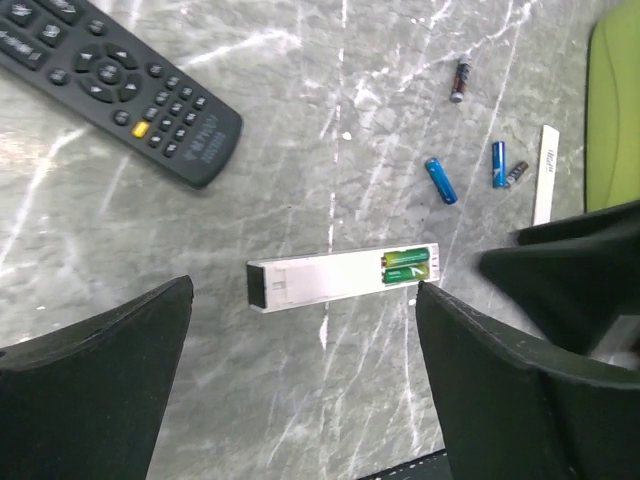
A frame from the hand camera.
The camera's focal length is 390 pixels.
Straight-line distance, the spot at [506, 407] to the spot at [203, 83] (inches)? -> Approx. 8.6 in.
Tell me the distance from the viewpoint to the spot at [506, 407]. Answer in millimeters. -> Approx. 78 mm.
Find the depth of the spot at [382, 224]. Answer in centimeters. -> Approx. 30.0 cm.
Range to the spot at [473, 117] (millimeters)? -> Approx. 358 mm.
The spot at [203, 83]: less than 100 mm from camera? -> No.
